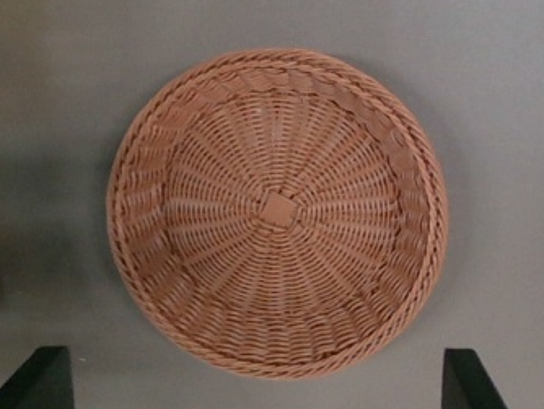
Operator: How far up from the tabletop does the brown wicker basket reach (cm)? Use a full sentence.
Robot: As it sits, the brown wicker basket is 5.7 cm tall.
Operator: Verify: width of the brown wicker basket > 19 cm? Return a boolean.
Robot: true
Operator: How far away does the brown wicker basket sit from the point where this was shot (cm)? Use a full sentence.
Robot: The range from the camera to the brown wicker basket is 58.2 cm.
